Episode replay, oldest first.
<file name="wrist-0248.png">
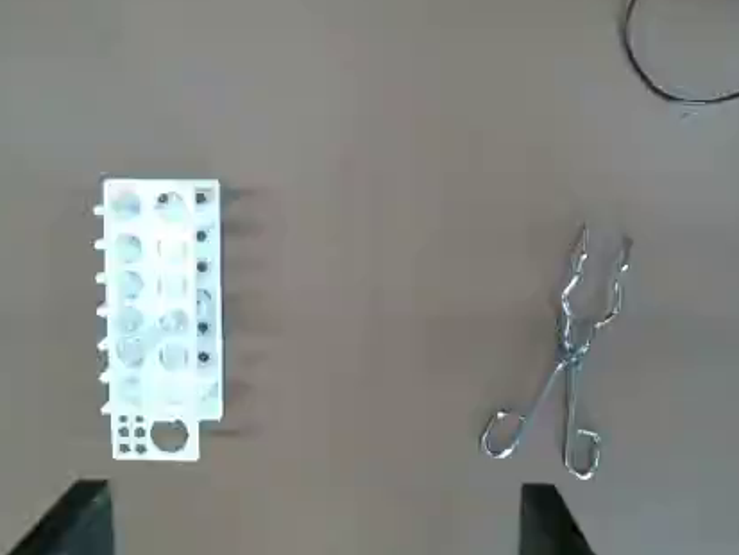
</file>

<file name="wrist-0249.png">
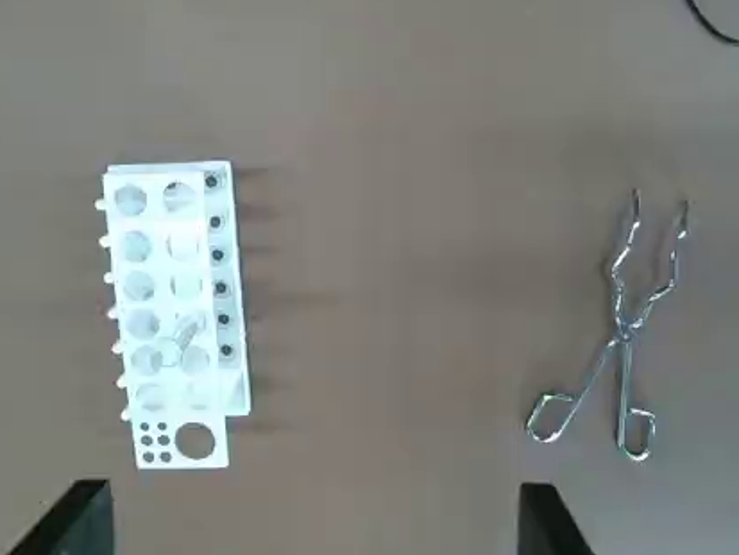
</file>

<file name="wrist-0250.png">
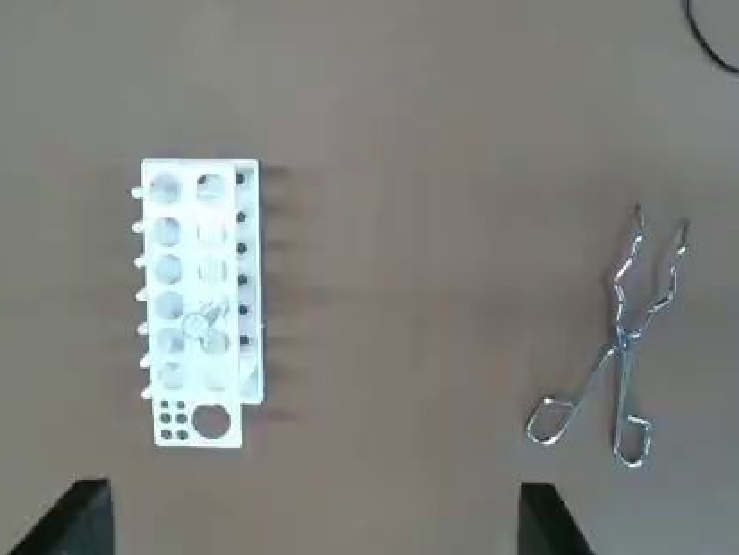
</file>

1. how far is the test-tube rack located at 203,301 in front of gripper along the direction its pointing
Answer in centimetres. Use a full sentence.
The fingertips would draw even with the test-tube rack located at 203,301 after a forward move of 37.0cm.
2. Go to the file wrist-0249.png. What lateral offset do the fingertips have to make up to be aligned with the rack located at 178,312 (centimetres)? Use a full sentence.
Relative to the jaws, the side-to-side position of the rack located at 178,312 is 12.5cm left.
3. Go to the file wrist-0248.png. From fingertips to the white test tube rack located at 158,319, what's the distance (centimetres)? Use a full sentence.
The gap between the jaw tips and the white test tube rack located at 158,319 is about 41.1cm.
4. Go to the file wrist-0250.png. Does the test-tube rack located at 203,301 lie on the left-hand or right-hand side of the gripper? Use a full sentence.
The test-tube rack located at 203,301 lies to the gripper's left.
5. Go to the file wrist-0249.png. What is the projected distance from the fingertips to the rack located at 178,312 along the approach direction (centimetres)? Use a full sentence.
Counting only the direction the gripper points, the rack located at 178,312 is ahead of the jaw tips by 33.7cm.
